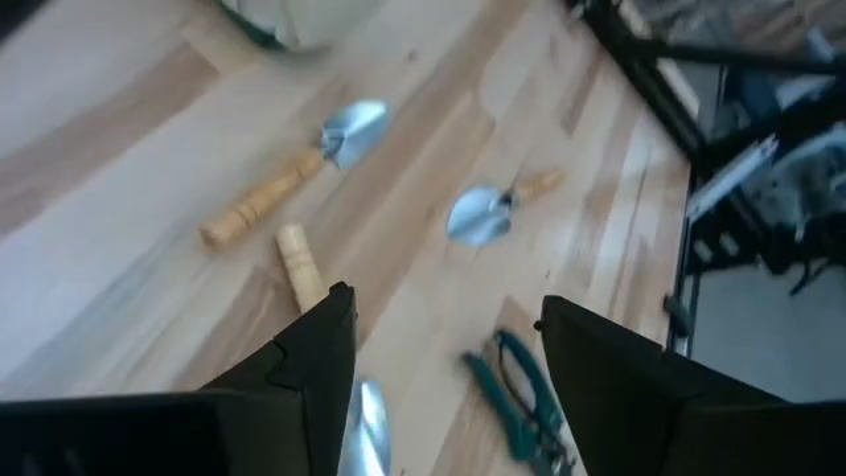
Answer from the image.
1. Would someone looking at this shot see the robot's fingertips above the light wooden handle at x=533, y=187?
No
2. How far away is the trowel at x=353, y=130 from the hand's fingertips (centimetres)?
23cm
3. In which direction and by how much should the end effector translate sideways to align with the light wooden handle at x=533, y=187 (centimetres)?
Right: 9cm
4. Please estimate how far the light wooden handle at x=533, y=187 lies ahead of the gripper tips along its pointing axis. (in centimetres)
31cm
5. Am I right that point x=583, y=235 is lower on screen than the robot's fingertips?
No
